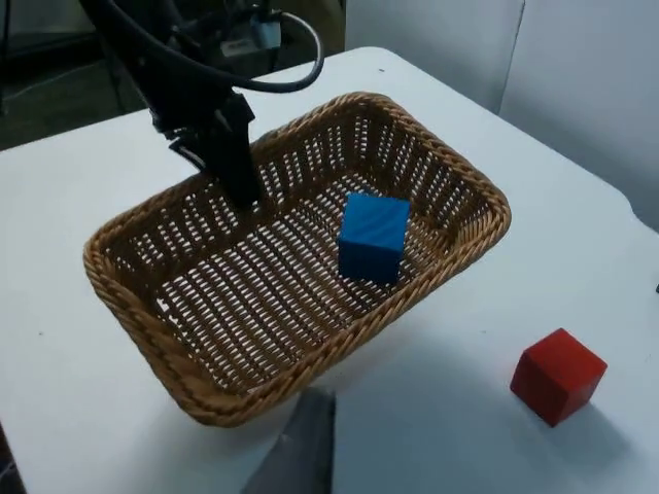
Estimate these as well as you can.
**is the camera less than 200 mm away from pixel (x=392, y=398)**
No

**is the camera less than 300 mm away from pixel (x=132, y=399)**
No

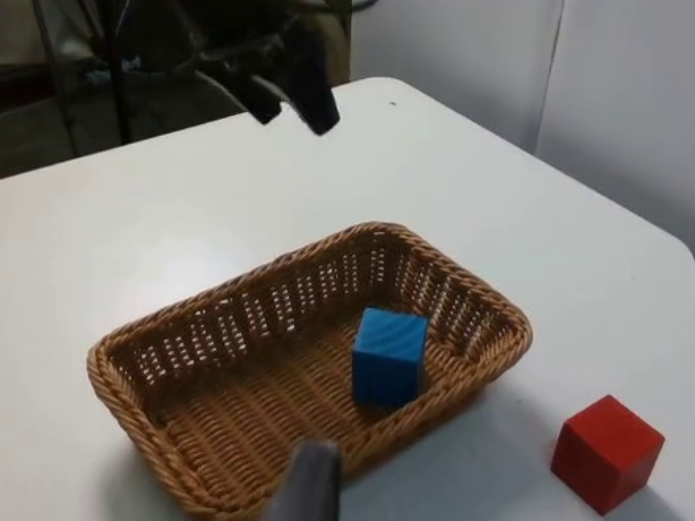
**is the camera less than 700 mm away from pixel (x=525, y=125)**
No

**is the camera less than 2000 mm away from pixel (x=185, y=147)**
Yes

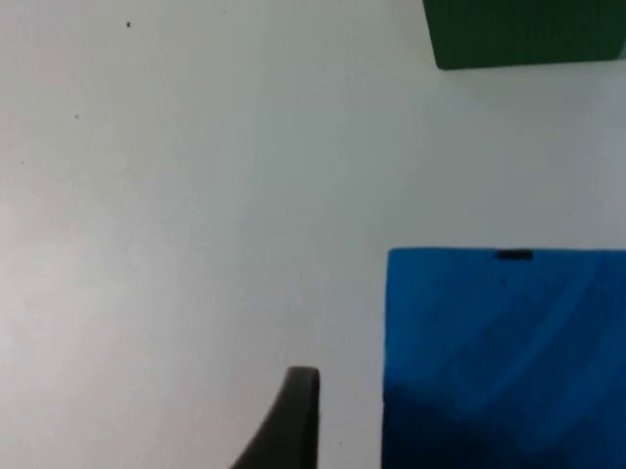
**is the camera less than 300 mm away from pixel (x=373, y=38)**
Yes

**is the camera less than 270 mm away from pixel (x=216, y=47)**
Yes

